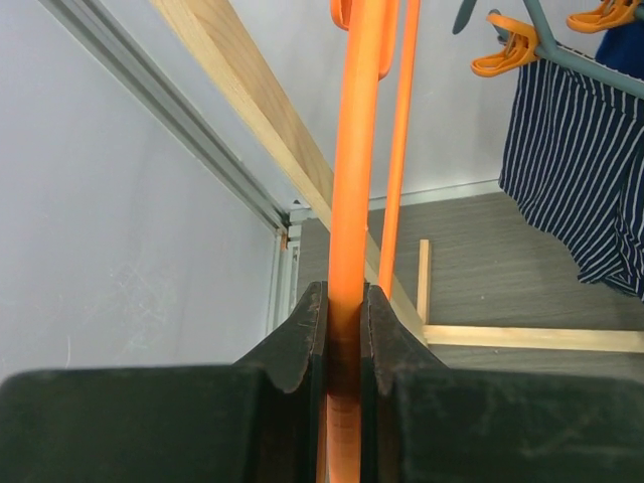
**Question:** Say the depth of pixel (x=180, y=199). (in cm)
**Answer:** approximately 54.2cm

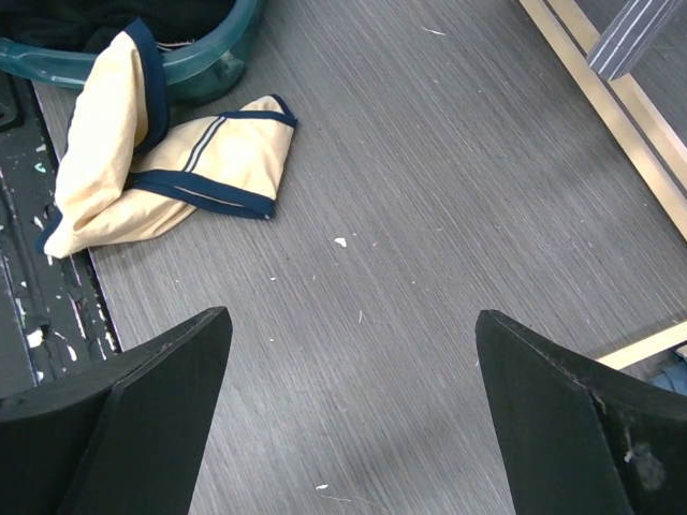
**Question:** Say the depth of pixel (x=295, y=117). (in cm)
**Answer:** approximately 43.1cm

